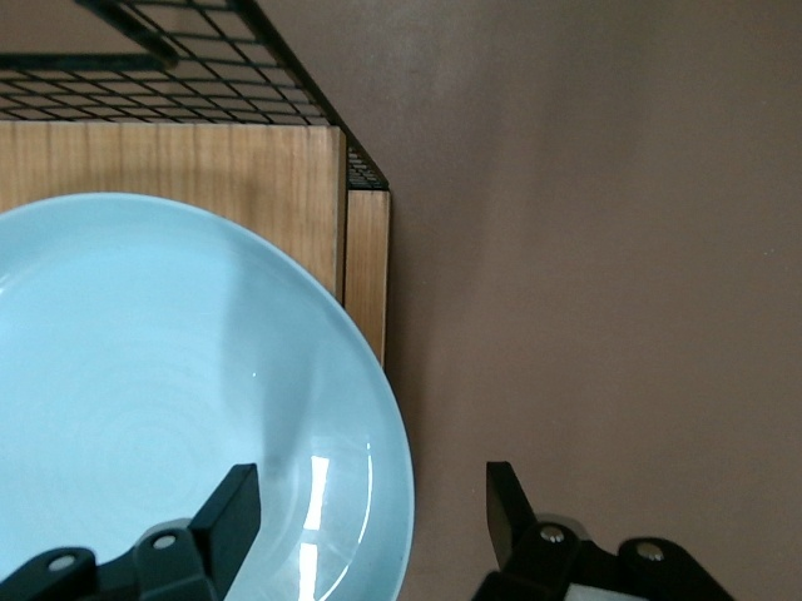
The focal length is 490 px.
1. Is the separation between the plate seen at [162, 402] and the tool tip below 10 centimeters? True or false?
true
